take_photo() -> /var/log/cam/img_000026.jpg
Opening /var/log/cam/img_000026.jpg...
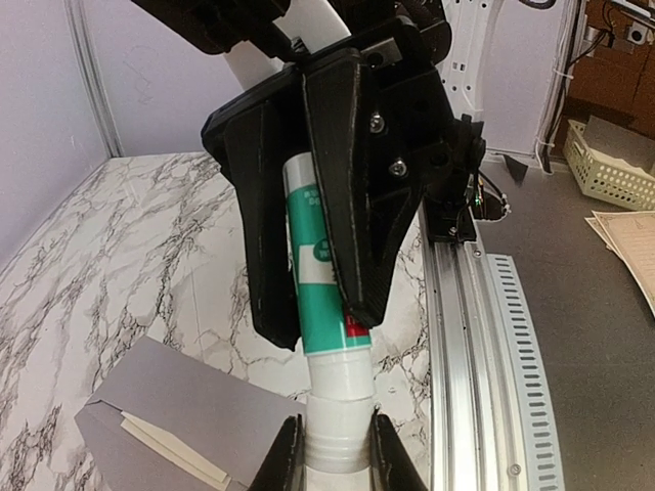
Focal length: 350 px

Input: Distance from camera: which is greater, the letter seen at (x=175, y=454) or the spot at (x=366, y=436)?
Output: The letter seen at (x=175, y=454)
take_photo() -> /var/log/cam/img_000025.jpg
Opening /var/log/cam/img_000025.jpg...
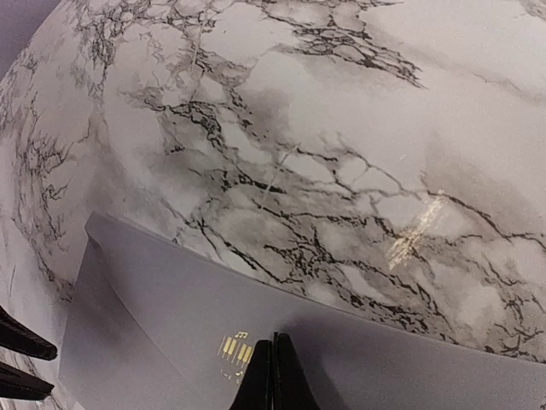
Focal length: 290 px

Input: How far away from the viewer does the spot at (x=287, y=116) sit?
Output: Around 121mm
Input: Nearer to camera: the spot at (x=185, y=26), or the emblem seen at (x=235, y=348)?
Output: The emblem seen at (x=235, y=348)
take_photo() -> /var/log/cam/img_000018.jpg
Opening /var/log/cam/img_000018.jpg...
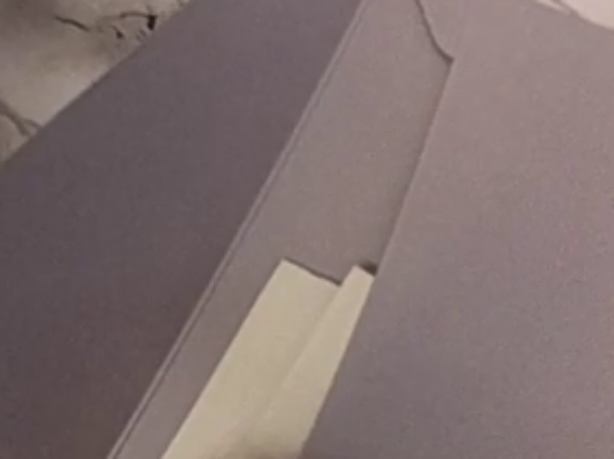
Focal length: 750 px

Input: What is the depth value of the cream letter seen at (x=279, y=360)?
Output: Around 107mm
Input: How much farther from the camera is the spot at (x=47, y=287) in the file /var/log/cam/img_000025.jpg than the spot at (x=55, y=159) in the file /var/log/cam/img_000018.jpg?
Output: 25mm
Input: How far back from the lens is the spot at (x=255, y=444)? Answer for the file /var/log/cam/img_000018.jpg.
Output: Around 104mm
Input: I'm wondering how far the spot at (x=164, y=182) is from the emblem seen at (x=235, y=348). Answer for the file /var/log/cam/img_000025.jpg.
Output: Around 81mm
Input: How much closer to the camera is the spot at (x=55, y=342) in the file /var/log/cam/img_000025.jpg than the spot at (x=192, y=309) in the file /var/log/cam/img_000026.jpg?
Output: 239mm
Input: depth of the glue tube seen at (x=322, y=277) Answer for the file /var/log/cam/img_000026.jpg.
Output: Around 90mm
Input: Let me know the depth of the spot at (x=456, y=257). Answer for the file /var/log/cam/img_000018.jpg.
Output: Around 106mm
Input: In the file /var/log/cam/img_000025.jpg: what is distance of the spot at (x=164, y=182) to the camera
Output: Around 133mm
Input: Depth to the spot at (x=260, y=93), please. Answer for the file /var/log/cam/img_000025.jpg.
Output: Around 129mm
